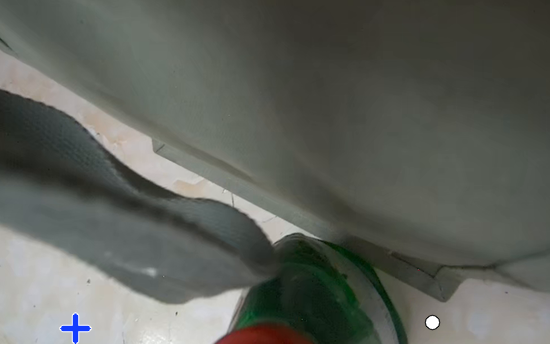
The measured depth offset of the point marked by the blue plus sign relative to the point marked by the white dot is 0.07 m.
